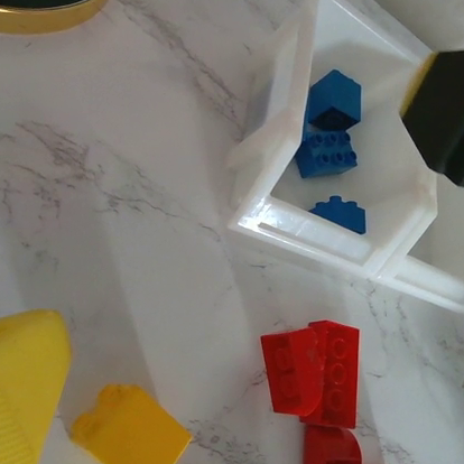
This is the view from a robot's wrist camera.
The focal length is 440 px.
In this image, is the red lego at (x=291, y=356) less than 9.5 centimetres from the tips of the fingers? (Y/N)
N.
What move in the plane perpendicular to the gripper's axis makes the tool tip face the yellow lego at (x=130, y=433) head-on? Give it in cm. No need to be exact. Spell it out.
Left by seven centimetres; down by eleven centimetres.
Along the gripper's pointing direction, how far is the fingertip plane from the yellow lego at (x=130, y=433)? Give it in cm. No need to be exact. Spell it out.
Five centimetres.
